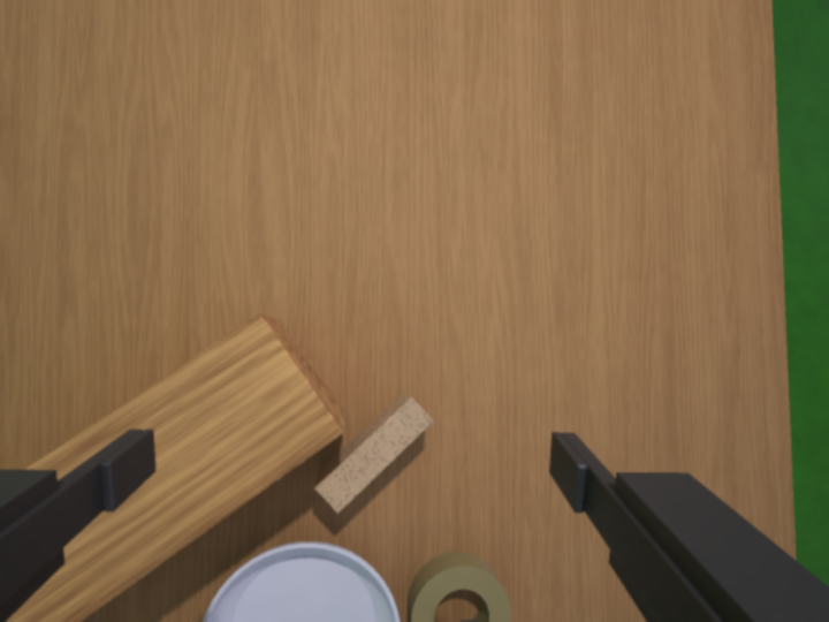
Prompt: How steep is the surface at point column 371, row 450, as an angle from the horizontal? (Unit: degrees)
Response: 0°.

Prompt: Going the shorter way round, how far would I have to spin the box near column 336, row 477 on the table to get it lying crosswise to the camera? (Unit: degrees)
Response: 43°.

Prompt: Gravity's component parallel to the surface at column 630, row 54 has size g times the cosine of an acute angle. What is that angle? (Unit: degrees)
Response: 90°.

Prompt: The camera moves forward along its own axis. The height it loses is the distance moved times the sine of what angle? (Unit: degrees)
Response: 82°.

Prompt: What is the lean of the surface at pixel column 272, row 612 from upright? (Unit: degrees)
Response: 90°.

